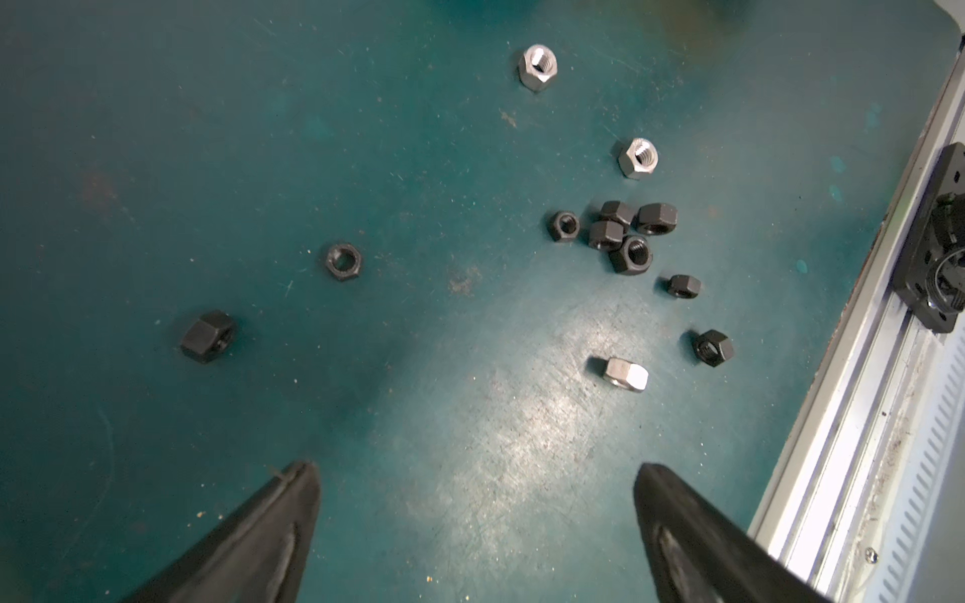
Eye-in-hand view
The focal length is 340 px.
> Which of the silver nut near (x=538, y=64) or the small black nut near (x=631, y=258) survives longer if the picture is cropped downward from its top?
the small black nut
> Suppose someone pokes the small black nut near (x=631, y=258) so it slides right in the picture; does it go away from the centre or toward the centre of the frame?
away from the centre
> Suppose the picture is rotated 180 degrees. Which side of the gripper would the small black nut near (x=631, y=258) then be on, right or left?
left
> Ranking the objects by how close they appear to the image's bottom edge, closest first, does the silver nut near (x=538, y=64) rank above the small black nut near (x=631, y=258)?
no
